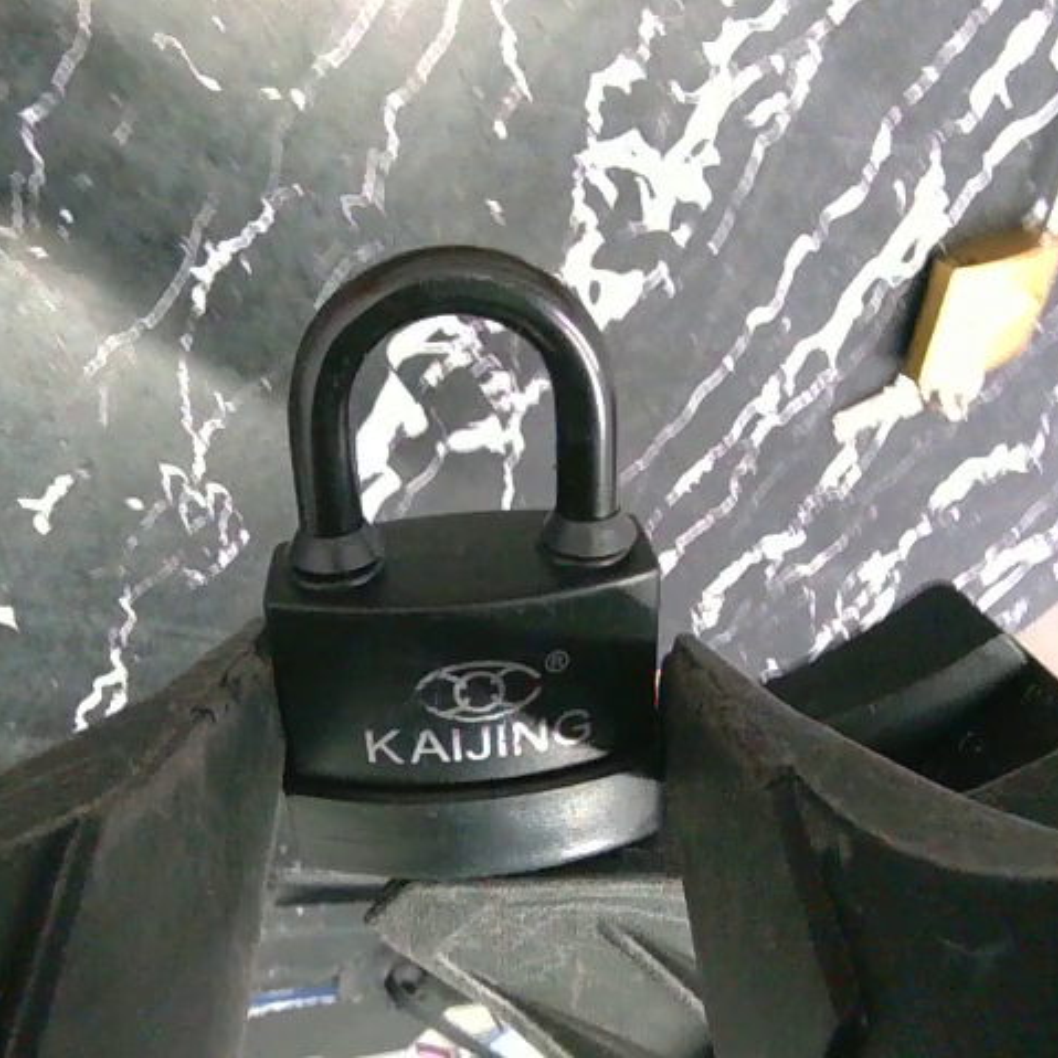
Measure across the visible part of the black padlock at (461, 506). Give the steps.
Physical span ≈ 8.4 cm
Endpoints: (461, 248), (461, 875)
Apparent span = 875 - 248 = 627 px
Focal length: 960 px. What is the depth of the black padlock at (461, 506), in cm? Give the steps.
Depth = focal length * physical span / apparent span = 960 * 8.4 / 627 = 12.9 cm
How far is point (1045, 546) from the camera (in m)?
0.517
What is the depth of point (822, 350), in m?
0.319
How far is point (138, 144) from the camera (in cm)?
18.2
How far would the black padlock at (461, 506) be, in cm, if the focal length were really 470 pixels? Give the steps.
Depth = focal length * physical span / apparent span = 470 * 8.4 / 627 = 6.3 cm
